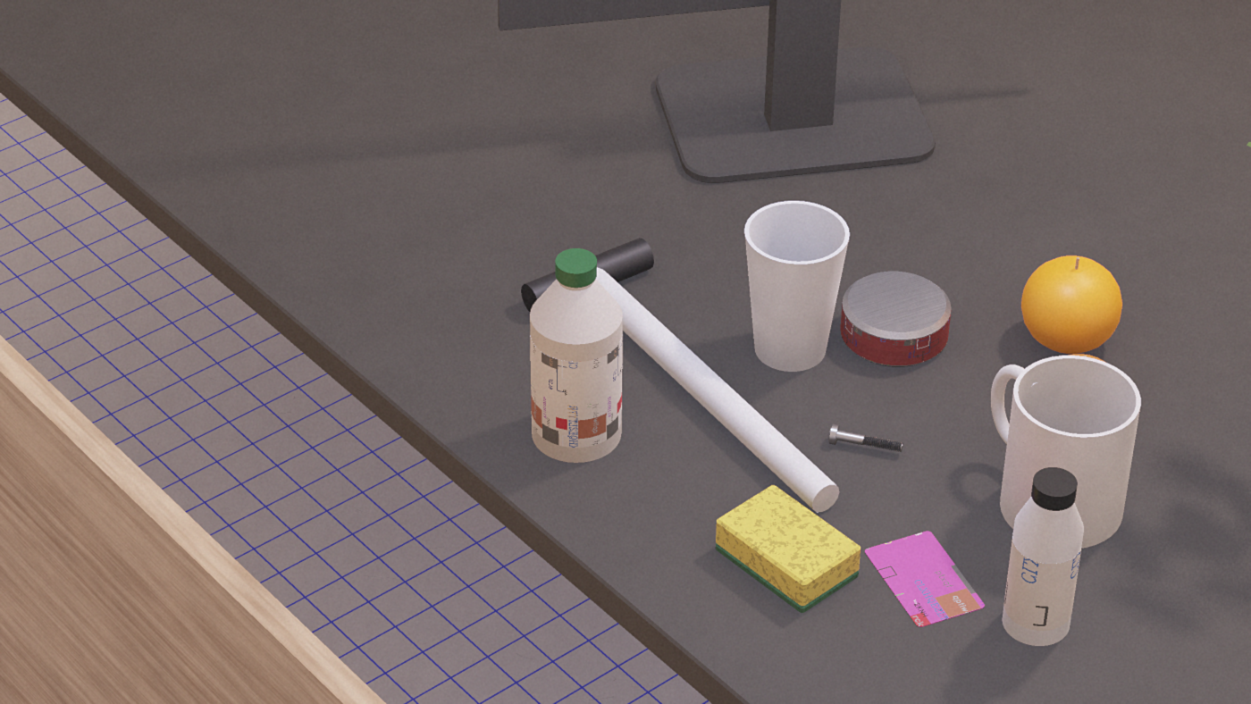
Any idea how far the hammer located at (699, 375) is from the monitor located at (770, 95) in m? 0.36
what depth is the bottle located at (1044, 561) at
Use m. 1.98
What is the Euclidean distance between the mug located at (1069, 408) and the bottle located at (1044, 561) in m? 0.19
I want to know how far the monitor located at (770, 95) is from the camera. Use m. 2.48
